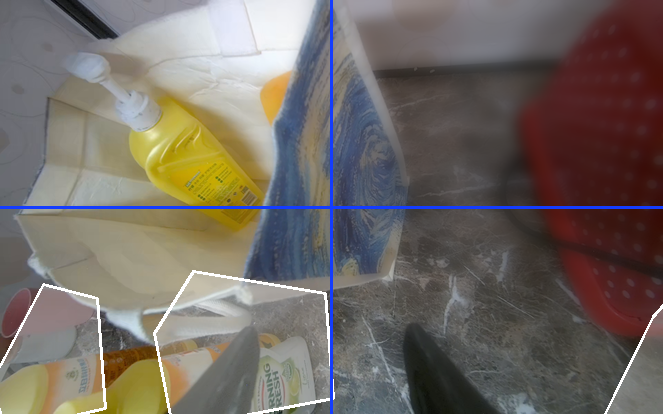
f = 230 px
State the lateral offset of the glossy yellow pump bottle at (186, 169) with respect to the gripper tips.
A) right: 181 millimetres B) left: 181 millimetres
B)
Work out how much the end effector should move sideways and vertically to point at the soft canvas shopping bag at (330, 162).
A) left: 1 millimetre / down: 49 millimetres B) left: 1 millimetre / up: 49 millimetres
B)
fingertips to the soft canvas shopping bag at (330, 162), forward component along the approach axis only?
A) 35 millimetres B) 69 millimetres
B)
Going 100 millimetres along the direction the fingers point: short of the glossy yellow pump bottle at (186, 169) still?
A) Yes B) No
A)
